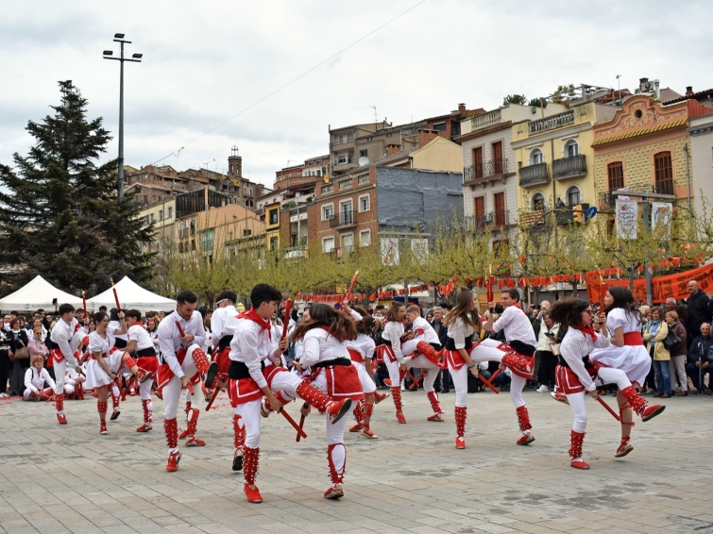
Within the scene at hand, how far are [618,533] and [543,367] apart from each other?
1323 cm

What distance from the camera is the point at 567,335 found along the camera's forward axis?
9.54 meters

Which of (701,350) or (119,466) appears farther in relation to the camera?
(701,350)

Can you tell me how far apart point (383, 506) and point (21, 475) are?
4427 millimetres

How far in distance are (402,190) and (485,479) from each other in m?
50.9

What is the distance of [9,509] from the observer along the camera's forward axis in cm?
719

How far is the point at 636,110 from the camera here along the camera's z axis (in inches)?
1624

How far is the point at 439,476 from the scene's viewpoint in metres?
8.57

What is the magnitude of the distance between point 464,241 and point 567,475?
111 feet

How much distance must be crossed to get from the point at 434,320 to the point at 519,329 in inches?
356

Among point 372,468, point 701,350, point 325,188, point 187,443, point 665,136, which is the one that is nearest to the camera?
point 372,468

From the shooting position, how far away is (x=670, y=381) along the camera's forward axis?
16.5 meters

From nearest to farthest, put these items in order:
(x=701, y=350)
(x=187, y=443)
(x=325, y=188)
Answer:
1. (x=187, y=443)
2. (x=701, y=350)
3. (x=325, y=188)

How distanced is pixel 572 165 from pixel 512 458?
36.6 metres

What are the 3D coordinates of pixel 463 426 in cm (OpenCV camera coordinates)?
(141, 211, 1063)

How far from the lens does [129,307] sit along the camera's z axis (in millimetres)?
27574

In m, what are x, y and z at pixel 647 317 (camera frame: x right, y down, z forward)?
(6.18, 1.07, 17.22)

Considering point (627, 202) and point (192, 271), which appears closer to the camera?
point (627, 202)

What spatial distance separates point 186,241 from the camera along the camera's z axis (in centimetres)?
6101

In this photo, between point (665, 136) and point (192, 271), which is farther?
point (192, 271)

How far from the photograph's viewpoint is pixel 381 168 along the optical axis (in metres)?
57.8

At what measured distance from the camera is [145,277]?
1617 inches

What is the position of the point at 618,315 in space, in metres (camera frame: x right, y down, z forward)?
(3.09, 0.58, 9.57)
